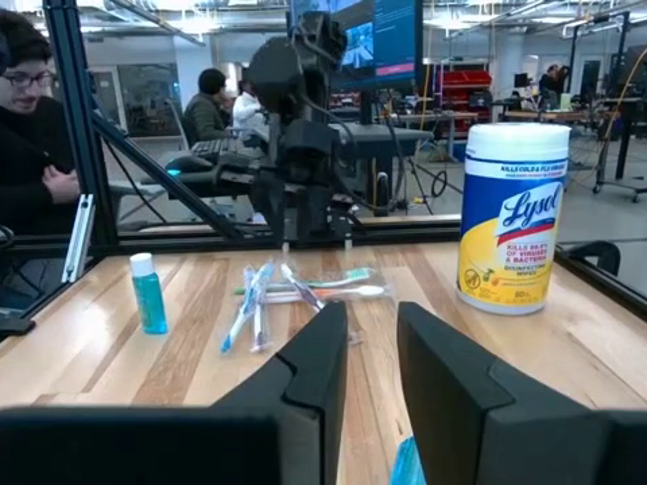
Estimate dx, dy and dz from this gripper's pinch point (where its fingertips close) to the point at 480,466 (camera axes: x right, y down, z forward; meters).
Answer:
(0.009, 0.011, -0.050)

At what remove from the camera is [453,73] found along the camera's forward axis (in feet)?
16.005

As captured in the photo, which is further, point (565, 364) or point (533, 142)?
point (533, 142)

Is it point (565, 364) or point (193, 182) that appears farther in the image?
point (193, 182)

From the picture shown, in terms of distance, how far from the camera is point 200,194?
1.150 meters

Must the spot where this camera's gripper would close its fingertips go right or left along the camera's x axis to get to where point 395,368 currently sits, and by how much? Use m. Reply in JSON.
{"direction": "right", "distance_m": 0.057}

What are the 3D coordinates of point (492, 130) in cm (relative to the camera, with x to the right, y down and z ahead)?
(18.7, -12.4, 47.9)

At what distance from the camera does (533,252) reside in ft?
1.578

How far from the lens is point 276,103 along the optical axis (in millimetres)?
507

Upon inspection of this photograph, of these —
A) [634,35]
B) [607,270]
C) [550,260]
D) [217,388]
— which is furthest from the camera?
[634,35]

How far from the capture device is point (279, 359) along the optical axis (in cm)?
7.4

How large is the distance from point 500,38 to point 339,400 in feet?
19.414

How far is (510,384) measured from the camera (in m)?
0.064

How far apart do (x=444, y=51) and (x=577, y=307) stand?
5154 mm

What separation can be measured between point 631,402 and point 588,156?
5864 mm

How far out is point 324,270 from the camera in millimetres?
664

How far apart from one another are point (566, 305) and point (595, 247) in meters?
0.162

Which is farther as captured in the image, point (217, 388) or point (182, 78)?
point (182, 78)

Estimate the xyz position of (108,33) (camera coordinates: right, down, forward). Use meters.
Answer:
(-2.370, -2.312, 4.853)

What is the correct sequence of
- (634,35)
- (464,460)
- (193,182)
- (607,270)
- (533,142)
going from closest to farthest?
1. (464,460)
2. (533,142)
3. (607,270)
4. (193,182)
5. (634,35)

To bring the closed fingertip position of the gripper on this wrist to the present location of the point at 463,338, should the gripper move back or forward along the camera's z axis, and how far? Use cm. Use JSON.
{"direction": "back", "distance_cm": 2.7}

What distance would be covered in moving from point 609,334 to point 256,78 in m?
0.475

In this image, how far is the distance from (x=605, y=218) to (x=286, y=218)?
14.306 feet

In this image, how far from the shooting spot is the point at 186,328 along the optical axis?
50.9 cm

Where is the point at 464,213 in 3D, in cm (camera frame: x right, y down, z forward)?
(16.9, -3.5, 52.1)

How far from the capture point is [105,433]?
0.035m

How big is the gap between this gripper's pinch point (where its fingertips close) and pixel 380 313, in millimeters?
426
